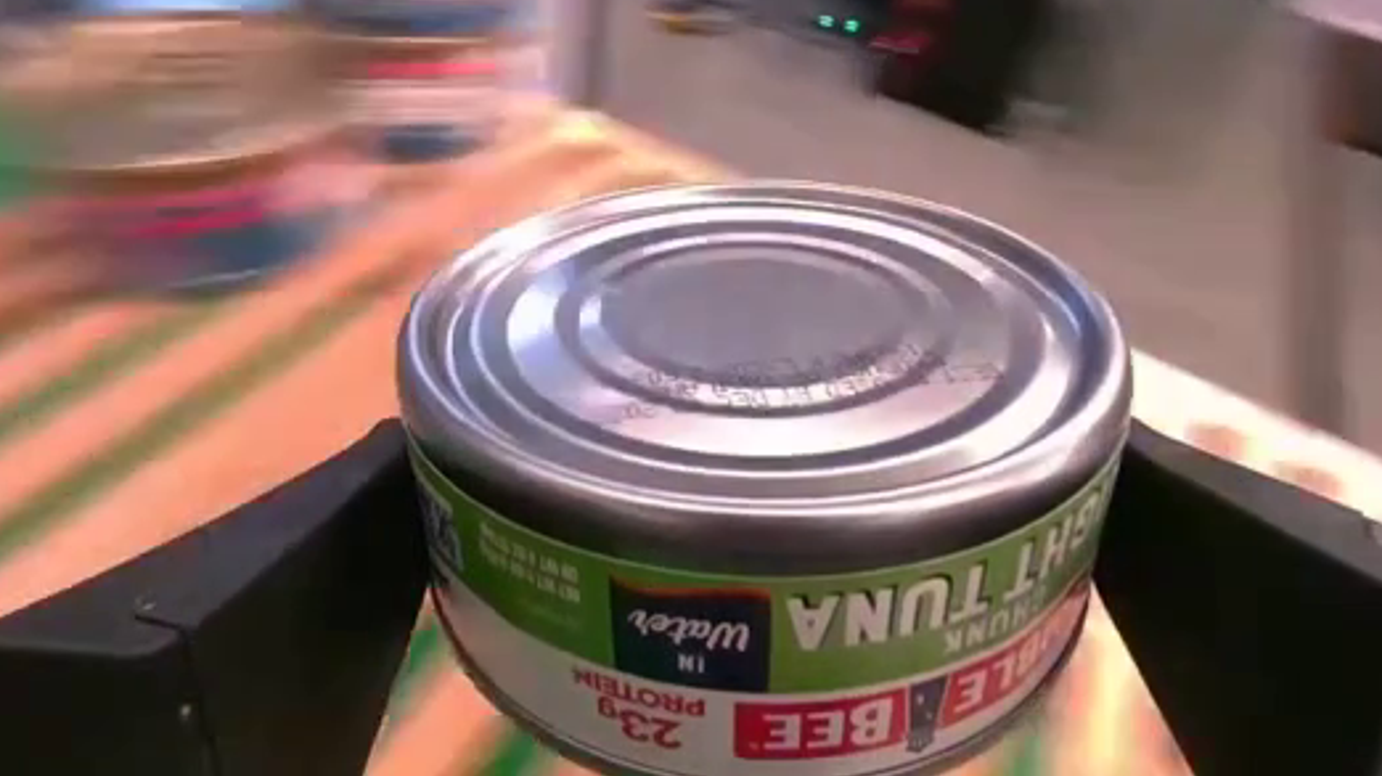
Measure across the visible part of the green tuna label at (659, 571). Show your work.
True span ≈ 6.3 cm
Edge pixels: (435, 566), (1075, 583)
Apparent span = √((1075 − 435)² + (583 − 566)²) = 640 px
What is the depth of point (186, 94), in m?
0.21
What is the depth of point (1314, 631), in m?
0.07
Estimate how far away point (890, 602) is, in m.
0.07
